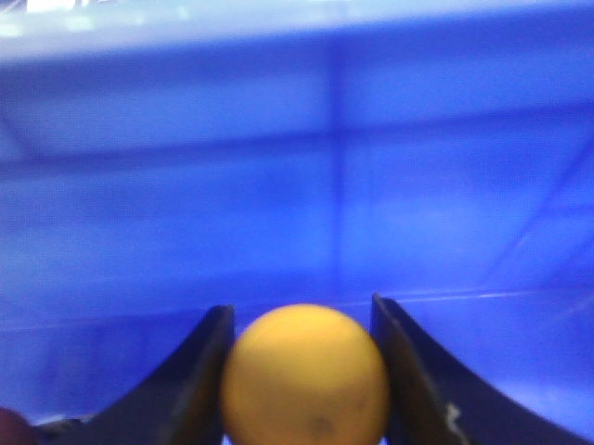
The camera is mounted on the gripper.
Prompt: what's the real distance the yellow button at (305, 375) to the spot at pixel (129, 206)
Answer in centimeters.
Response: 7.7 cm

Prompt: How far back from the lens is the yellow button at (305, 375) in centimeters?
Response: 9.4 cm

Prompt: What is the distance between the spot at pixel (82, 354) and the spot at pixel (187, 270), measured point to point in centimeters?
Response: 8.0 cm

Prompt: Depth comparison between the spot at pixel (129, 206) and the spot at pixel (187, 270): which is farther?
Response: the spot at pixel (187, 270)

